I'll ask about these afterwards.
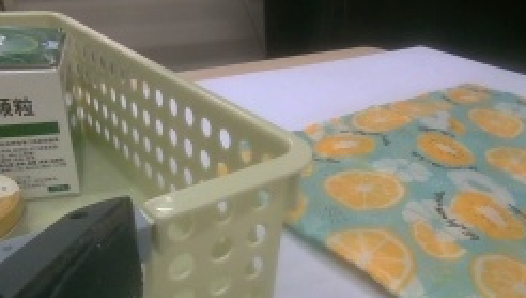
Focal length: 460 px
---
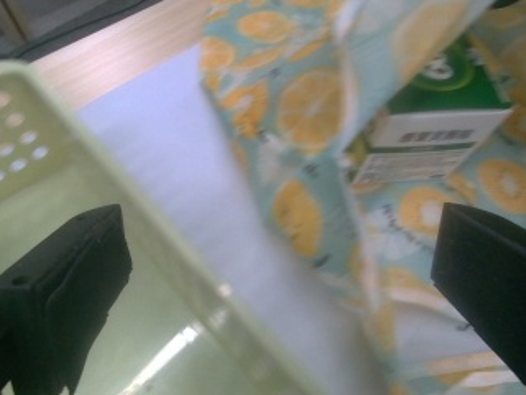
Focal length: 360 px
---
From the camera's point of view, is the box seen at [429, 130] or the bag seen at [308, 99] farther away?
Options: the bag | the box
the bag
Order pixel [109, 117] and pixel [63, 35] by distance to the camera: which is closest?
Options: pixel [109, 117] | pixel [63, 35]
pixel [109, 117]
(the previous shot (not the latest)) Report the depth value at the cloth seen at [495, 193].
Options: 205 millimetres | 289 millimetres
289 millimetres
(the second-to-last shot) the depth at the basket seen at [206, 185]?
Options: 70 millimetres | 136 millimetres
136 millimetres
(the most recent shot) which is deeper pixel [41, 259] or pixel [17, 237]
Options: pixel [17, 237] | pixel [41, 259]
pixel [17, 237]
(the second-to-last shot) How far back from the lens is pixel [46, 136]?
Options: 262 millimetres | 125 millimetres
262 millimetres
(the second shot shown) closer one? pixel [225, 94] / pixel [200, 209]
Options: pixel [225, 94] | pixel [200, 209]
pixel [200, 209]
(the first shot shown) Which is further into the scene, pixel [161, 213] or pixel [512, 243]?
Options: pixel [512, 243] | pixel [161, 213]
pixel [512, 243]
